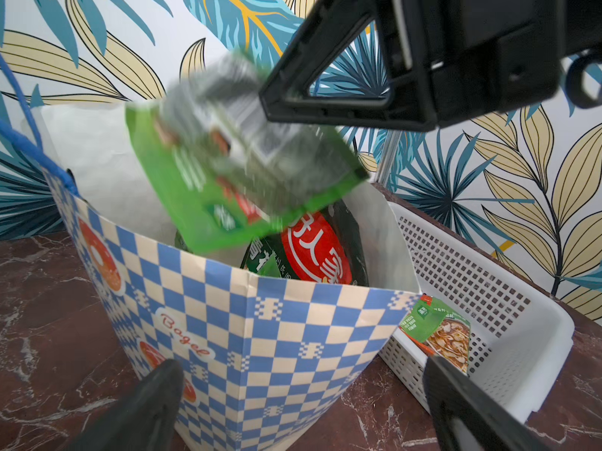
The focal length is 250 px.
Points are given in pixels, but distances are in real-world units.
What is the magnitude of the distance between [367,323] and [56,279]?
52.4 cm

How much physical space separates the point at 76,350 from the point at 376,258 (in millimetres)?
407

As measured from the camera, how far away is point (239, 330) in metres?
0.12

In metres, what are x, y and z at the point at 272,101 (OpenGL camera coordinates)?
(-0.015, 0.060, -0.130)

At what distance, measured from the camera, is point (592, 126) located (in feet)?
1.65

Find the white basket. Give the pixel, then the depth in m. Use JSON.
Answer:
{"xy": [490, 304], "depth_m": 0.432}

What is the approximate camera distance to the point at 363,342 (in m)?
0.13

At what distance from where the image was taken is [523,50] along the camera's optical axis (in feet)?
0.23

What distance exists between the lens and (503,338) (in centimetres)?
41.1

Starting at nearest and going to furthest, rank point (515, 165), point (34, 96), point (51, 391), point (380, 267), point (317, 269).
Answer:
point (380, 267), point (317, 269), point (51, 391), point (34, 96), point (515, 165)

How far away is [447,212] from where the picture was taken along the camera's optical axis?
79.6 centimetres

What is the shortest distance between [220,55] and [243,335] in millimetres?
581

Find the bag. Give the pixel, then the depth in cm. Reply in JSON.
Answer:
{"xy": [255, 331], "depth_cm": 11.8}

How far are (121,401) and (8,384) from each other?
38.5 cm

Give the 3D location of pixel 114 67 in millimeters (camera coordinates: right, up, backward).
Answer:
(-336, 267, -456)

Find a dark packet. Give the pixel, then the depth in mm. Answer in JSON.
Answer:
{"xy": [318, 253], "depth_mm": 214}

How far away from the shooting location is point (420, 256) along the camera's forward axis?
20.57 inches

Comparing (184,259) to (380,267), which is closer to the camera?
(184,259)

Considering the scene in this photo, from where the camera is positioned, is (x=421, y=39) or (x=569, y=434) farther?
(x=569, y=434)

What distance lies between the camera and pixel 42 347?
0.33 metres
